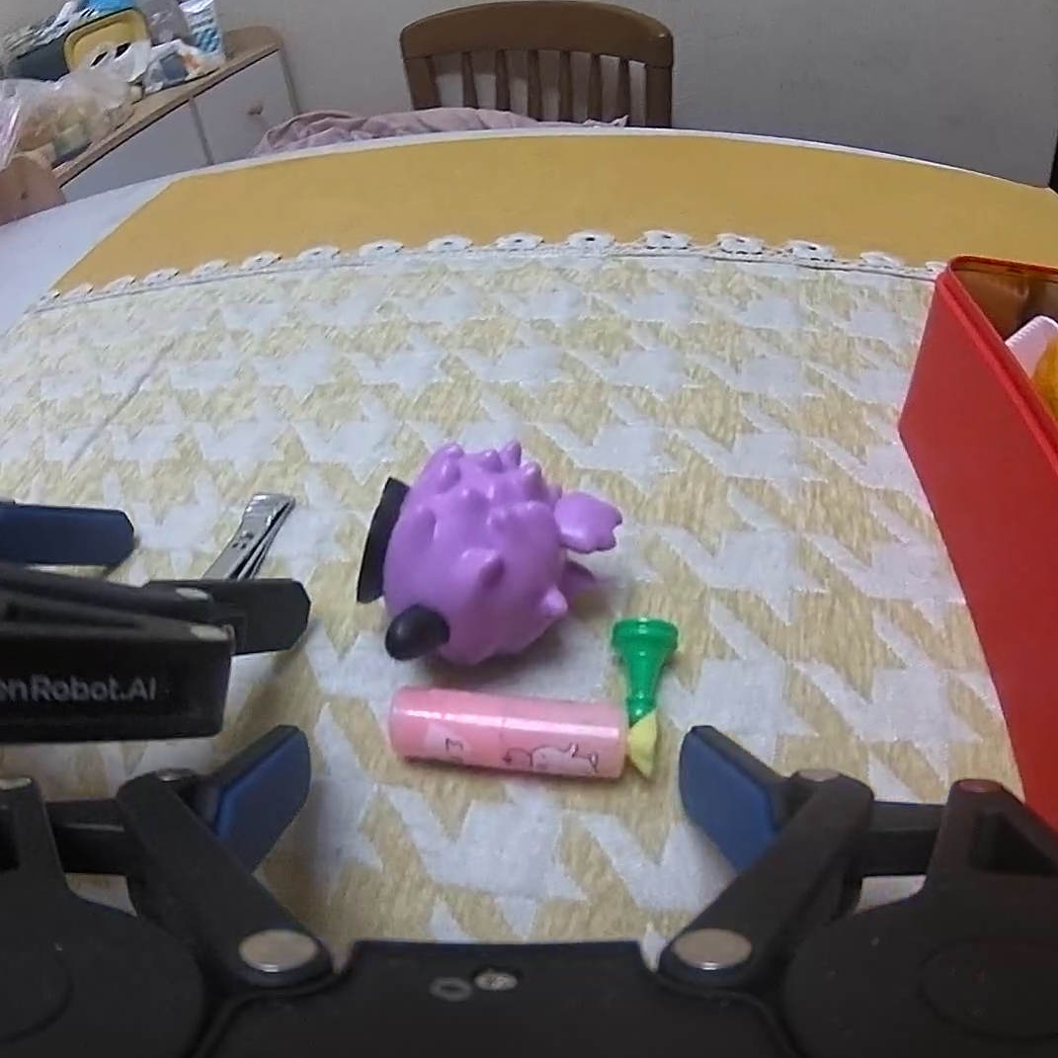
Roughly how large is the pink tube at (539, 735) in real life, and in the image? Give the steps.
Actual size ≈ 5.3 cm
Edges: (388, 722), (625, 743)
Size in the image = sqrt((625 - 388)^2 + (743 - 722)^2) = 238 px
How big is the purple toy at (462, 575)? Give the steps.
Actual size ≈ 5.3 cm
Edges: (407, 659), (536, 464)
Size in the image = sqrt((536 - 407)^2 + (659 - 464)^2) = 234 px
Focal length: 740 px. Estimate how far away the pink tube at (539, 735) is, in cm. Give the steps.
Distance from the camera = focal length * actual size / size in the image = 740 * 5.3 / 238 = 16.5 cm
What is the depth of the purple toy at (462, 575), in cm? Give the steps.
Distance from the camera = focal length * actual size / size in the image = 740 * 5.3 / 234 = 16.8 cm
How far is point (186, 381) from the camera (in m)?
0.293
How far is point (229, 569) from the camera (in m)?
0.211
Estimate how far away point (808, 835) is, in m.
0.077
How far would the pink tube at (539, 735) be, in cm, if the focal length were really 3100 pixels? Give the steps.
Distance from the camera = focal length * actual size / size in the image = 3100 * 5.3 / 238 = 69.0 cm
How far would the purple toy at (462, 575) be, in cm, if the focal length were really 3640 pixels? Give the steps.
Distance from the camera = focal length * actual size / size in the image = 3640 * 5.3 / 234 = 82.4 cm
